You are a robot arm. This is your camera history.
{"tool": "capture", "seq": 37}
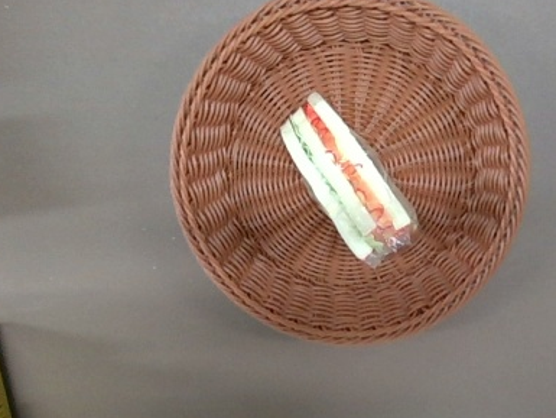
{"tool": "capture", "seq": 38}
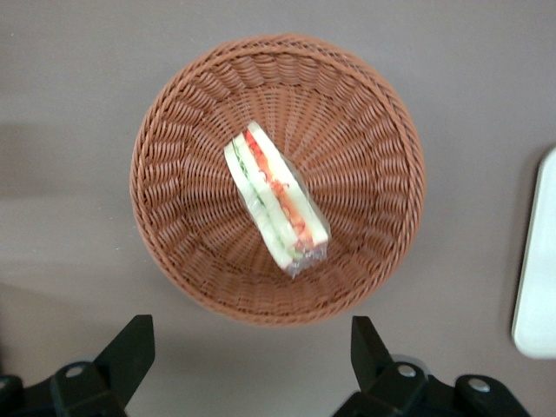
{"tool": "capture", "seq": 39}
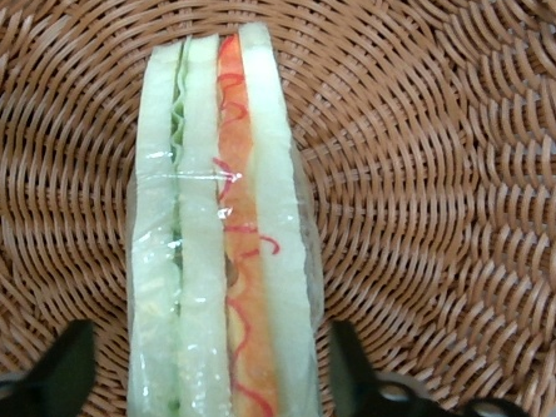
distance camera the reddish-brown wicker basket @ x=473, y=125 Somewhere near 211 mm.
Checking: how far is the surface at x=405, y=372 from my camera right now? About 235 mm.
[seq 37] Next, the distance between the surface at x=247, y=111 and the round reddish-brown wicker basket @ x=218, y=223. About 100 mm apart.
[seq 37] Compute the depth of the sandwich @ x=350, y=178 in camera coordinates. 415 mm from the camera.
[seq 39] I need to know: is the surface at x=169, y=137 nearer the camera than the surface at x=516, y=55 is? Yes.
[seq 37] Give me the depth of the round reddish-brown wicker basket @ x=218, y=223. Around 506 mm.
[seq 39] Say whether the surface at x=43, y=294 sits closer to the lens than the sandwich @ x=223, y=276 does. No.
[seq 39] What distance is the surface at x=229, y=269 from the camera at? I'd estimate 132 mm.
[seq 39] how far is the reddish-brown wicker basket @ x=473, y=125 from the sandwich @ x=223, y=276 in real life Straight line: 138 mm.
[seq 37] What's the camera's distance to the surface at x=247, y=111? Estimated at 503 mm.
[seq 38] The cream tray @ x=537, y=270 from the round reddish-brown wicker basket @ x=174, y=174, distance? Approximately 441 mm.
